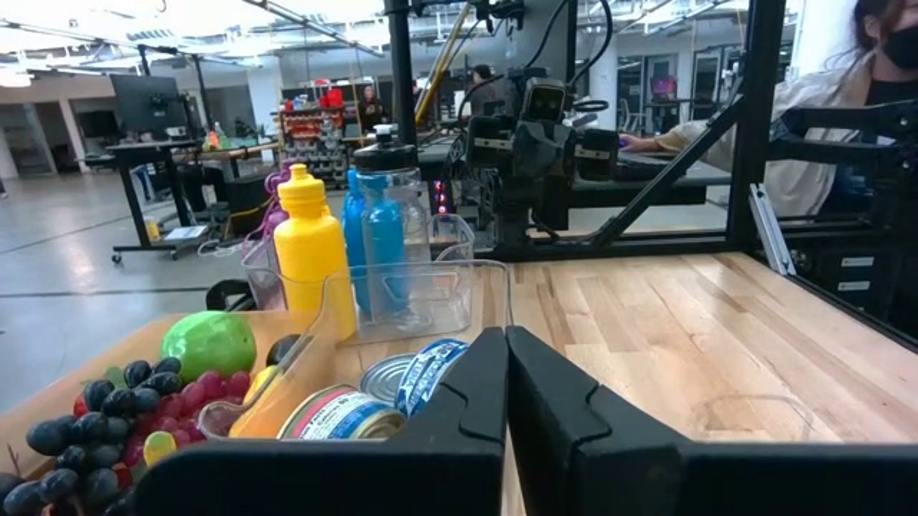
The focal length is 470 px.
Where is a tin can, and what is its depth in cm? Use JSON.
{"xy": [339, 414], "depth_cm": 26.1}
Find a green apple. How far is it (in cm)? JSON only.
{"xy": [208, 338], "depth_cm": 41.0}
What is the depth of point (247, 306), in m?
0.618
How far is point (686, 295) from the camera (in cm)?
58.9
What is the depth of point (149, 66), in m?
5.141
